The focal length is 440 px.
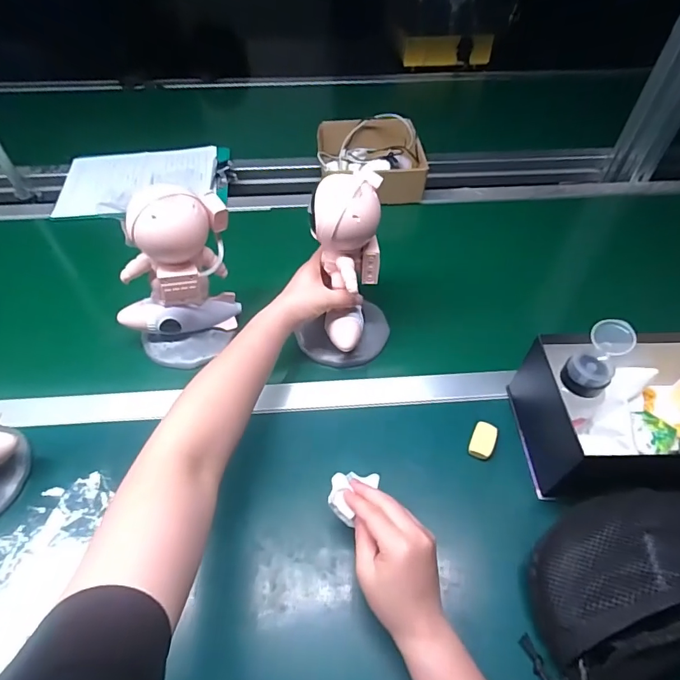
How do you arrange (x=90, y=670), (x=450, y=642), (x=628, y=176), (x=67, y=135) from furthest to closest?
(x=67, y=135), (x=628, y=176), (x=450, y=642), (x=90, y=670)

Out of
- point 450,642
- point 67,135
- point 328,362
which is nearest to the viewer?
point 450,642

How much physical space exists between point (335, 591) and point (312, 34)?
1835 millimetres

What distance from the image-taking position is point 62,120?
0.997m

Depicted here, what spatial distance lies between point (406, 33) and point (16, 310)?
1183 mm

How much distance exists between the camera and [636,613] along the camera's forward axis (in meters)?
0.354

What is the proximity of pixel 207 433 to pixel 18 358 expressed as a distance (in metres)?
0.991

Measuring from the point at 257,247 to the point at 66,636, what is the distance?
2.297ft

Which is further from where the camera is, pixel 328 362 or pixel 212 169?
pixel 212 169

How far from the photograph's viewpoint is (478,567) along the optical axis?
0.443 metres

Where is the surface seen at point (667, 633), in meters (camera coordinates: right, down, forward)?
(0.255, 0.228, 0.341)

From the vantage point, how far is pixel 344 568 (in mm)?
441

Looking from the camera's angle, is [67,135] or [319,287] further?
[67,135]

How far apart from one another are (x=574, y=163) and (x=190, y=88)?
3.204 ft

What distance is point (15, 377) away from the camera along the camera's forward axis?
3.597ft

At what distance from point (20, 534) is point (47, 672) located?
310 mm

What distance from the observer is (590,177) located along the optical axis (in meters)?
0.977

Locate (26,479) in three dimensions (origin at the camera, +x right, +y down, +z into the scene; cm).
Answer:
(-35.4, 15.7, 49.4)

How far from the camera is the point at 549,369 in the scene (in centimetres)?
47.0

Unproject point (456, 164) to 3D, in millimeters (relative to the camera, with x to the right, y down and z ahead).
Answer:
(305, -457, 1145)

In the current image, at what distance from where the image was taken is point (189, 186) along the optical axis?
846 millimetres

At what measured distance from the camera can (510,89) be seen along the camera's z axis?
1139 millimetres

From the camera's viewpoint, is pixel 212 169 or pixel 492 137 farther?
pixel 492 137
